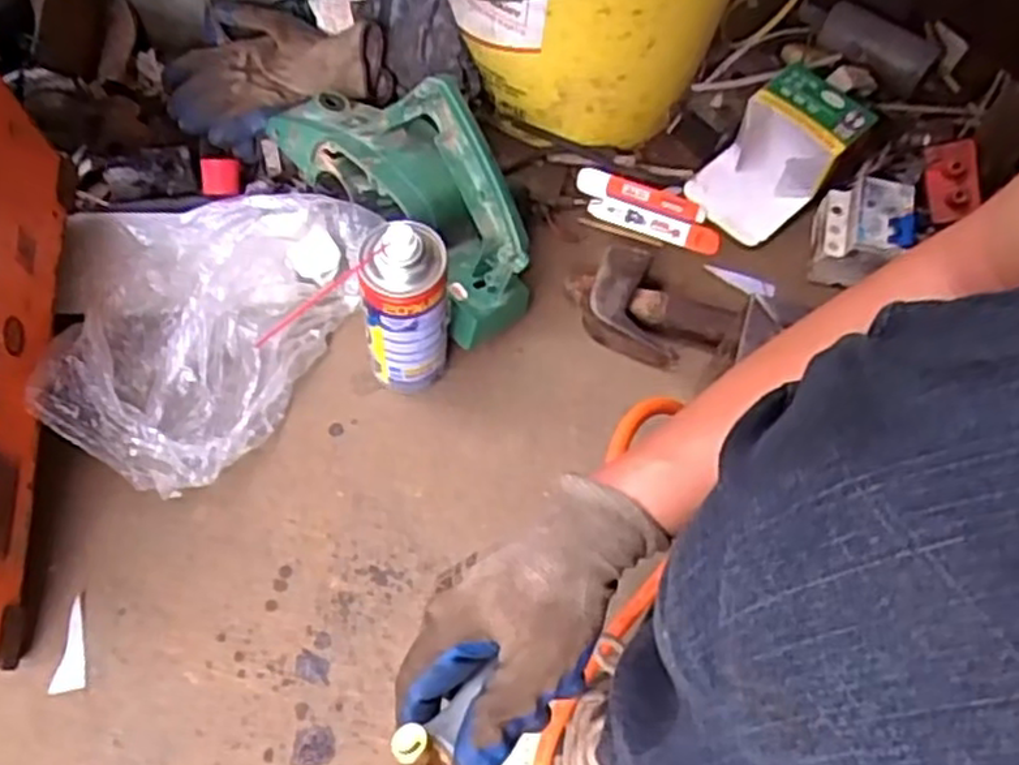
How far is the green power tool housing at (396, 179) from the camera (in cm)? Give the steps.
Opposite edges: (310, 100), (517, 321)
Physical size ≈ 25.7 cm
Apparent size = √((517 − 310)² + (321 − 100)²) = 303 px
Focal length ≈ 860 px
Depth = focal length × physical size ÷ apparent size = 860 × 25.7 ÷ 303 = 72.9 cm
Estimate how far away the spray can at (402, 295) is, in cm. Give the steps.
Opposite edges: (399, 219), (410, 392)
Physical size ≈ 13.3 cm
Apparent size = √((410 − 399)² + (392 − 219)²) = 173 px
Depth = focal length × physical size ÷ apparent size = 860 × 13.3 ÷ 173 = 66.1 cm
